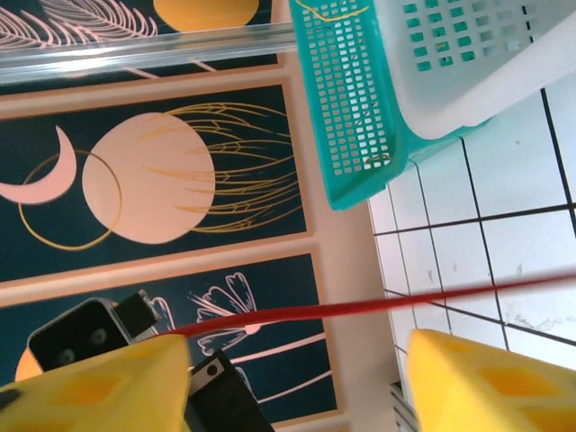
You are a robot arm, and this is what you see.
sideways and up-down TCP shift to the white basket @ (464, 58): right: 4.5 inches, up: 2.5 inches
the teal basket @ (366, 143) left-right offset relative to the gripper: right: 4.2 inches
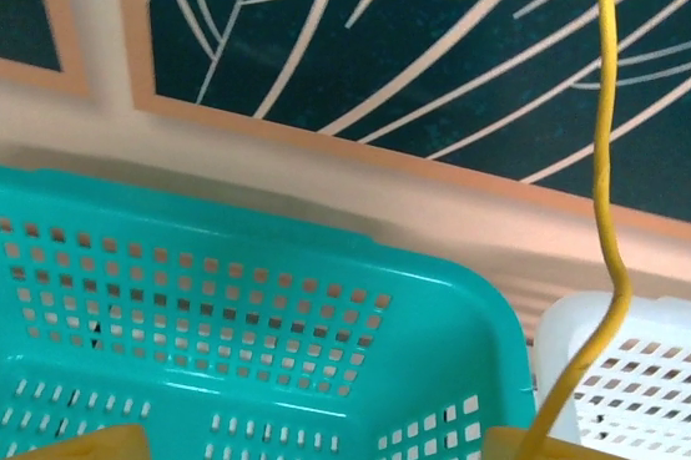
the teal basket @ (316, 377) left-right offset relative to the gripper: right: 0.1 inches
